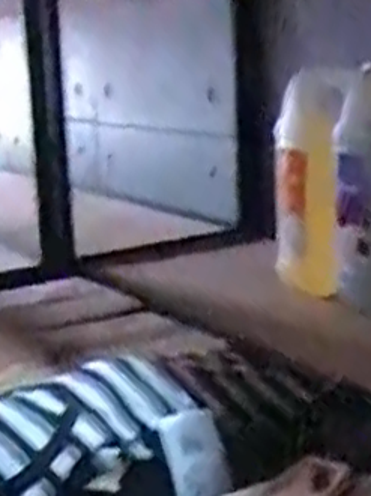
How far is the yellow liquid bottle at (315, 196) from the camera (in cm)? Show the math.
Endpoints: (314, 68), (299, 290)
True span ≈ 32.3 cm
Span in the image = √((314 − 299)² + (290 − 68)²) = 223 px
Focal length ≈ 920 px
Distance from the camera = focal length × true span ÷ span in the image = 920 × 32.3 ÷ 223 = 133.3 cm
